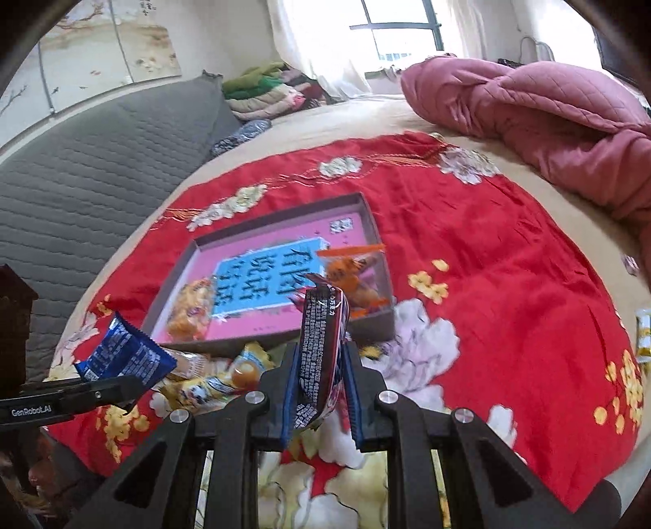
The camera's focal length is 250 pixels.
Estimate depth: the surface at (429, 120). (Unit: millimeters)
626mm.
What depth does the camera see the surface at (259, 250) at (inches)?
14.2in.
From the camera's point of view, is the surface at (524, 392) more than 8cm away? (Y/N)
Y.
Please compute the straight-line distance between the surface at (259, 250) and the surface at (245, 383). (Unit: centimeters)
21.5cm.
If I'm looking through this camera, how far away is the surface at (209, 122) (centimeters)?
117.5cm.
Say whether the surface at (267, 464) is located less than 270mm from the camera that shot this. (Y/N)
Y.
